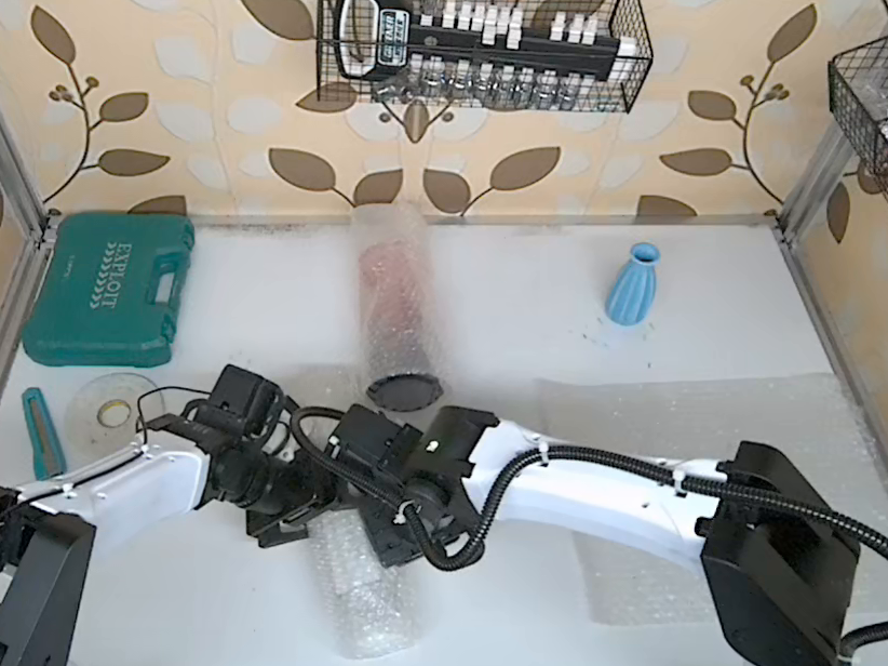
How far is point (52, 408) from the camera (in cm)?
102.1
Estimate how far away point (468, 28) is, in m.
0.839
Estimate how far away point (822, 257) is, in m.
1.237
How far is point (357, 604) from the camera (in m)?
0.784
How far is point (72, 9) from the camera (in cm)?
99.1
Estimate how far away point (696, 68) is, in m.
1.054
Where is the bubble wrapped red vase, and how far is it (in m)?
(394, 253), 1.059 m
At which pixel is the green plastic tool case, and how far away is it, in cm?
(109, 291), 108.0 cm
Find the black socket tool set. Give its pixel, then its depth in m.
(460, 50), 0.862 m
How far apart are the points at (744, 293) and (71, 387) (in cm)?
94.0
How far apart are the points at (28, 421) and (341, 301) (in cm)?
43.4
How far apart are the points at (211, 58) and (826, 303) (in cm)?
95.8
